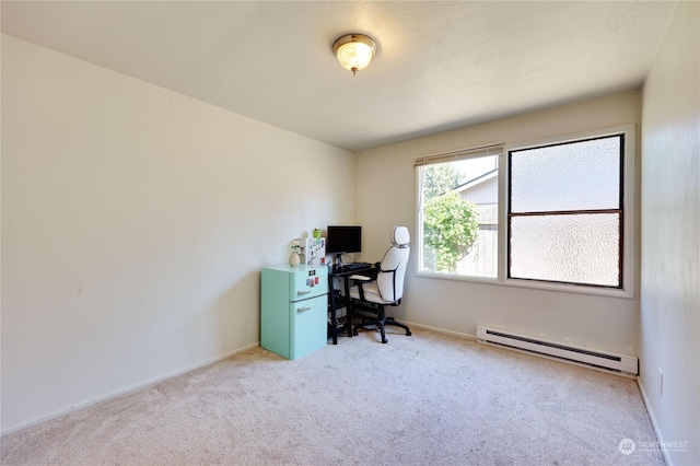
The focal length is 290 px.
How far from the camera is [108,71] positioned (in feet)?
6.89

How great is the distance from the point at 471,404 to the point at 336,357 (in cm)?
126

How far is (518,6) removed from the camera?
4.87 ft

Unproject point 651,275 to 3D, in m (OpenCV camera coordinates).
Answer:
(2.08, 0.29, 1.98)

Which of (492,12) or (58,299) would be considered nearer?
(492,12)

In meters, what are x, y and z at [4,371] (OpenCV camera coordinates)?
(-2.09, 0.84, 1.73)

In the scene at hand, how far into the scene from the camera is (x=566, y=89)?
93.5 inches

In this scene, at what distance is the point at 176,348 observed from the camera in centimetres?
246

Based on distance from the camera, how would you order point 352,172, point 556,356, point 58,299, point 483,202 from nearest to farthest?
point 58,299
point 556,356
point 483,202
point 352,172

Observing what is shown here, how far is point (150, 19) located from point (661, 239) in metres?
3.24

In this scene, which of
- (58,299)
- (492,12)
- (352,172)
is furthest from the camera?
(352,172)

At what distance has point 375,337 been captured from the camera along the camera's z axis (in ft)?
10.9

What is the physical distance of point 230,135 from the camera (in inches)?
112

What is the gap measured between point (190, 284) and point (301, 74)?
6.58 feet

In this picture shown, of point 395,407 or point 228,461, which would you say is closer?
point 228,461

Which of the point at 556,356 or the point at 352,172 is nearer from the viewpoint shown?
the point at 556,356

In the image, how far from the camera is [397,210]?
389 cm

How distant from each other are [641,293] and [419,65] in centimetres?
252

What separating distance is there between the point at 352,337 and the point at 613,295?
8.21ft

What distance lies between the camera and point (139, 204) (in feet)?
7.41

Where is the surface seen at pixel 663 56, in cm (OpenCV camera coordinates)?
(189, -106, 172)

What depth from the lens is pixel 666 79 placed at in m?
1.65

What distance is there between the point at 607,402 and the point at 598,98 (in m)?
2.47
